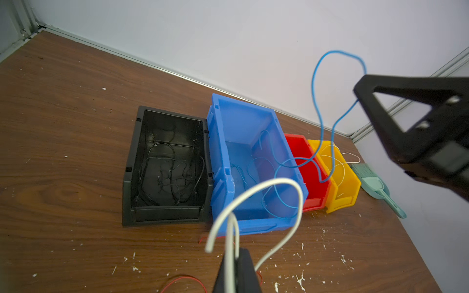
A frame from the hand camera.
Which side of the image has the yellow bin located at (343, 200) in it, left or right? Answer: right
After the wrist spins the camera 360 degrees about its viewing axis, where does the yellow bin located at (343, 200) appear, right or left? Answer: right
